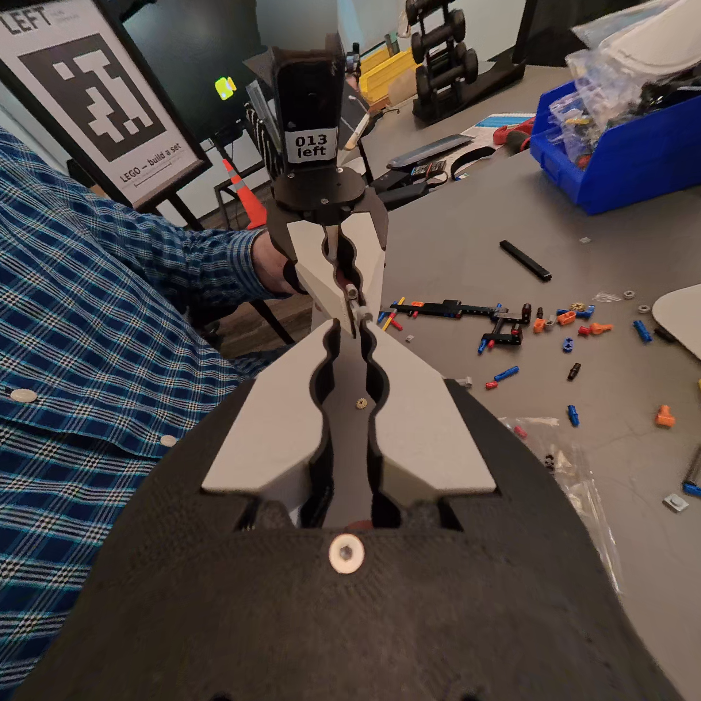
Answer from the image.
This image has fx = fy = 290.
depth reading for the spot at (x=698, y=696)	141 mm.
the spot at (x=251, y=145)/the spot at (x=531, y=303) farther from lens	The spot at (x=251, y=145).
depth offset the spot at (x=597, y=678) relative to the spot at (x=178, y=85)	-2776 mm.
